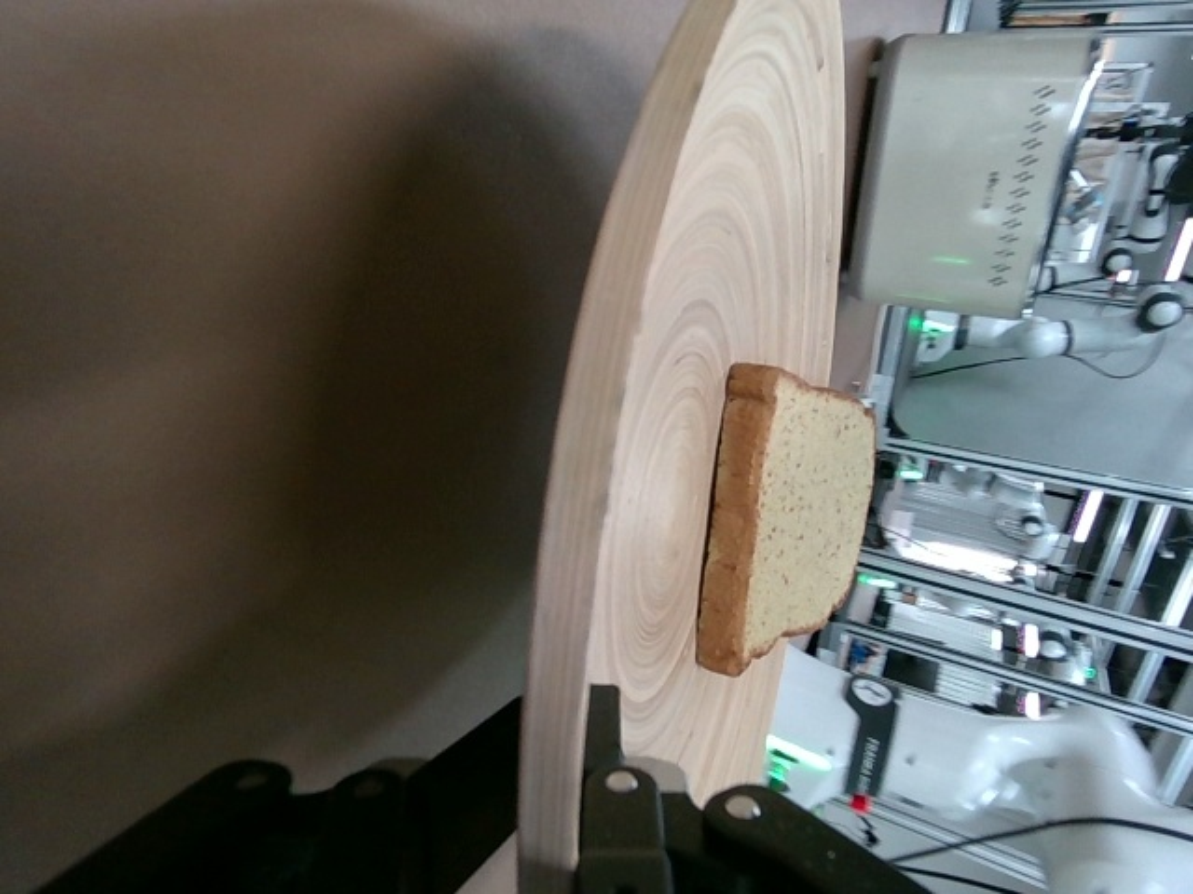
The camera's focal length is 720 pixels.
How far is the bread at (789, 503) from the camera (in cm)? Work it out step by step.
Actual size ~ 9.7 cm
Edges: (770, 650), (806, 382)
Size in the image = sqrt((806 - 770)**2 + (650 - 382)**2) = 270 px
Distance from the camera = focal length * actual size / size in the image = 720 * 9.7 / 270 = 25.9 cm
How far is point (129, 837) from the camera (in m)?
0.100
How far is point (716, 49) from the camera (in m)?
0.121
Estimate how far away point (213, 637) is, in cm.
14.6
